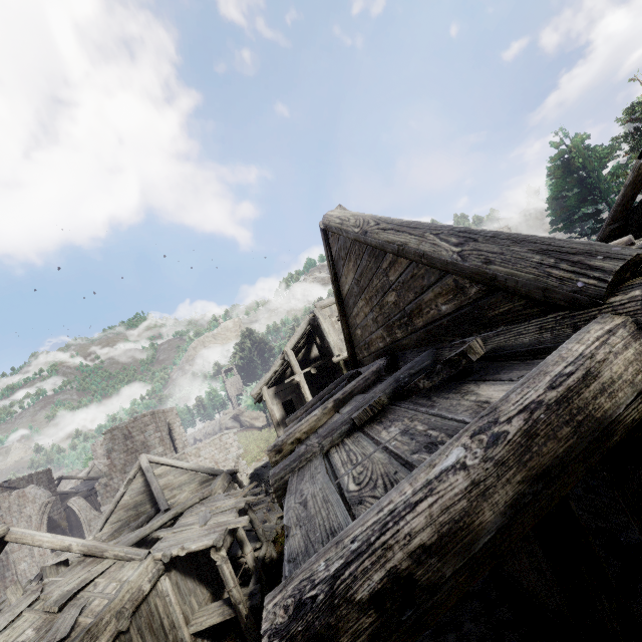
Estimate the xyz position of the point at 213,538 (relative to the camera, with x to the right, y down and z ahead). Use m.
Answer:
(-4.01, 8.07, 11.92)

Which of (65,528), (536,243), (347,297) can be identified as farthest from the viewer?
(65,528)

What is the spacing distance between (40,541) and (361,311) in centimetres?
1428

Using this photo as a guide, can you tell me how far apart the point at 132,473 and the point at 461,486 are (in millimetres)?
24601

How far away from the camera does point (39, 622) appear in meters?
8.55

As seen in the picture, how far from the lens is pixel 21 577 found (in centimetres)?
2544

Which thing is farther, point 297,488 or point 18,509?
point 18,509

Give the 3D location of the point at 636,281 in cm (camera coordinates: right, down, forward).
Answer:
(157, -20, 159)

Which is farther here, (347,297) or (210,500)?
(210,500)

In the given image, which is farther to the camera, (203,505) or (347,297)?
(203,505)

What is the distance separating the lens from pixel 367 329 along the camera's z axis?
671cm

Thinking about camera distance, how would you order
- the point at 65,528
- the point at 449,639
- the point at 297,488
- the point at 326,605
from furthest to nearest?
the point at 65,528, the point at 449,639, the point at 297,488, the point at 326,605

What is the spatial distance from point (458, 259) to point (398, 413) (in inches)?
57.3

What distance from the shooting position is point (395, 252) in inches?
147

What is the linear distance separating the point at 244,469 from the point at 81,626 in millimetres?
24213

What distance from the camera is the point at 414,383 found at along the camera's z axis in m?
2.95

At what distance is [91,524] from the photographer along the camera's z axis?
2658 centimetres

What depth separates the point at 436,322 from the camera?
3.64 meters

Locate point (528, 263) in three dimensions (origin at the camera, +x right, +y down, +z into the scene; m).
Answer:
(1.35, -0.38, 2.09)

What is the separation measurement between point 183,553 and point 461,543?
1424 centimetres

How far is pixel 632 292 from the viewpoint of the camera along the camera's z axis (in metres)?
1.56

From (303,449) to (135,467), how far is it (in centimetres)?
2209

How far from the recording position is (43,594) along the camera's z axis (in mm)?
9344
